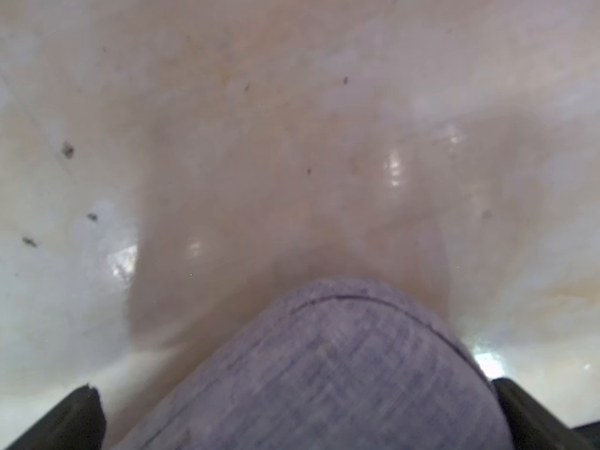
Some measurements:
Please tell me the depth of point x=4, y=417 as seen from the camera. Answer in a sentence.
=> Point x=4, y=417 sits 12.2 centimeters from the camera.
Find the distance between point x=581, y=118 and the camera. Answer in a sentence.
=> The distance from the camera to point x=581, y=118 comes out to 8.8 centimeters.
Say how far point x=82, y=190 is from point x=245, y=395. Answer in a sentence.
=> The segment joining point x=82, y=190 and point x=245, y=395 has a length of 5.8 centimeters.
